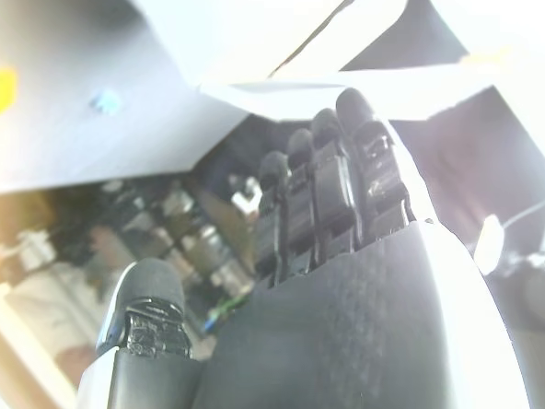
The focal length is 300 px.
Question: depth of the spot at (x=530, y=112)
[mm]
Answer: 402 millimeters

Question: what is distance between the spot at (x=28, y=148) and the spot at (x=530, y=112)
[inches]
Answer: 25.5 inches

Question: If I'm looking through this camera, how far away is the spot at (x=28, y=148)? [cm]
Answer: 37.1 centimeters

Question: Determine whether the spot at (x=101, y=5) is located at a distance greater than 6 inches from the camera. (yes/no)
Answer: yes

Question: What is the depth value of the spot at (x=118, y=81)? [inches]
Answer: 14.8 inches

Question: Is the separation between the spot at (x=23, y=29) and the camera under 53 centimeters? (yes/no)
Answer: yes

